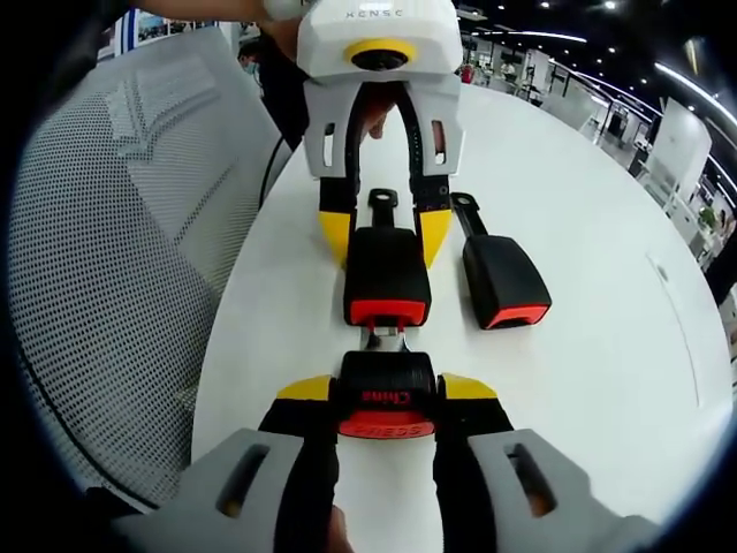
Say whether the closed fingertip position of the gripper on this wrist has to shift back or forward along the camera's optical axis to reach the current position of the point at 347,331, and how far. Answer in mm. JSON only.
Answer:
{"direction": "forward", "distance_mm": 28}

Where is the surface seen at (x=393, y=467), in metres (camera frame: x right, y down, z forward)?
(0.009, 0.102, 0.101)

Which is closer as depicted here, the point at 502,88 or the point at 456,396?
the point at 456,396

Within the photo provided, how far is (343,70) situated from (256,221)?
170mm

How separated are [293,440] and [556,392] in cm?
17.0

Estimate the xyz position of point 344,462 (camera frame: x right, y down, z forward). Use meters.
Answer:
(-0.017, 0.099, 0.102)

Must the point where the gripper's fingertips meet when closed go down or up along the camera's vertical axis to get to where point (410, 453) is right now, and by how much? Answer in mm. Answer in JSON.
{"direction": "down", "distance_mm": 35}

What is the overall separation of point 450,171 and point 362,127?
64 mm

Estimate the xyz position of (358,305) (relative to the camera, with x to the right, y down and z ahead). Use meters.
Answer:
(-0.010, 0.017, 0.137)

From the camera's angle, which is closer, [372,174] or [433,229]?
[433,229]

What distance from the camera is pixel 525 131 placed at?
0.452 meters

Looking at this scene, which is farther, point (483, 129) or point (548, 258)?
point (483, 129)

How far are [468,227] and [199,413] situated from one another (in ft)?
0.829

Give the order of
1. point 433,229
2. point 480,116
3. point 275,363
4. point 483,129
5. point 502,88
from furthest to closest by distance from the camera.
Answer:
point 502,88
point 480,116
point 483,129
point 433,229
point 275,363

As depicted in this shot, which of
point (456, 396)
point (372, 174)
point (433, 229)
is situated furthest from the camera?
point (372, 174)

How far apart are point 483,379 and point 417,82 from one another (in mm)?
184

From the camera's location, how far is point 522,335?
0.154m

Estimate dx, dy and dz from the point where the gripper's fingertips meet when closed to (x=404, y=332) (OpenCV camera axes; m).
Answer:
(0.014, -0.025, 0.028)

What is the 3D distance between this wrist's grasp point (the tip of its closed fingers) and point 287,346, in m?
0.065

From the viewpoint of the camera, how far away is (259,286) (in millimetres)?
172

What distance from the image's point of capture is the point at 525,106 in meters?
0.745

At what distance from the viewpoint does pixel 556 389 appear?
4.92 inches

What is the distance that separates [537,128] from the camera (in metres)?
0.500

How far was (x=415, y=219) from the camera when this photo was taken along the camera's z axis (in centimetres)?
16.4

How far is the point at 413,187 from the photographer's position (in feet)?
0.490

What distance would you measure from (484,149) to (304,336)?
39.1cm

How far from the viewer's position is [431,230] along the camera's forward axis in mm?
162
